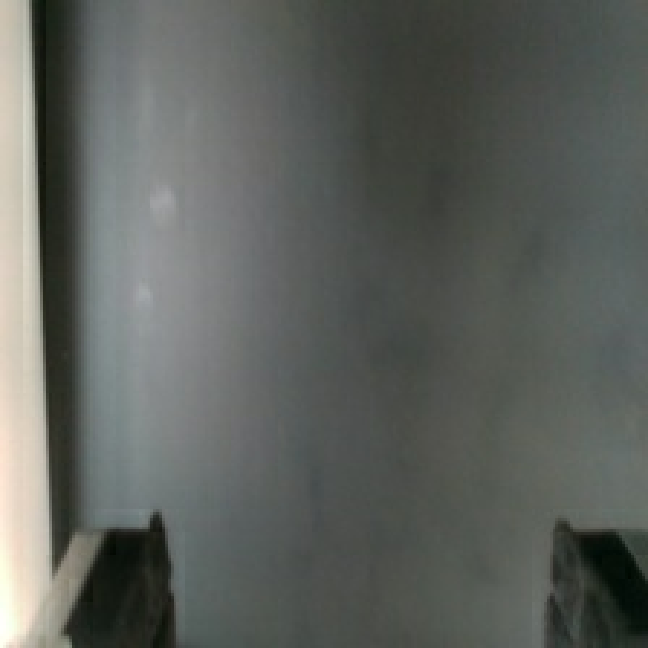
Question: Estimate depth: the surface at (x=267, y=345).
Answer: approx. 15.4 cm

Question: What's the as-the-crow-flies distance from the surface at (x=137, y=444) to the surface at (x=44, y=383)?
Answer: approx. 3.6 cm

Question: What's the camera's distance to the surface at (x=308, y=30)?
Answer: approx. 13.2 cm

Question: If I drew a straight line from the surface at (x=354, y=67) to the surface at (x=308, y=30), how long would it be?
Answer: approx. 1.5 cm

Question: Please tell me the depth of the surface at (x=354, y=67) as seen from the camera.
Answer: approx. 13.3 cm

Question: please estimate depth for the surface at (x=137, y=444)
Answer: approx. 16.9 cm

